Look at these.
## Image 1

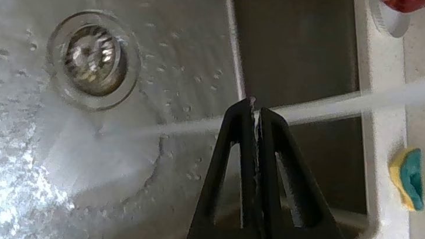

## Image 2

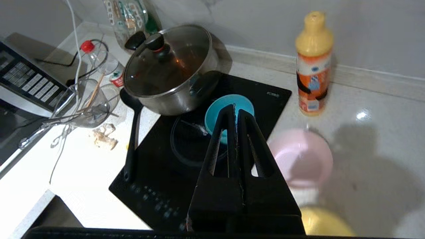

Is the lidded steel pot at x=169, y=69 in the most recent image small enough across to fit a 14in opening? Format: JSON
{"value": true}

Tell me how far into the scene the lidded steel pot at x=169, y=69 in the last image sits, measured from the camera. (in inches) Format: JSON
{"value_in": 22.6}

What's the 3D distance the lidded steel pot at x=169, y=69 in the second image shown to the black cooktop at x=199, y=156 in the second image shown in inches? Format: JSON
{"value_in": 9.6}

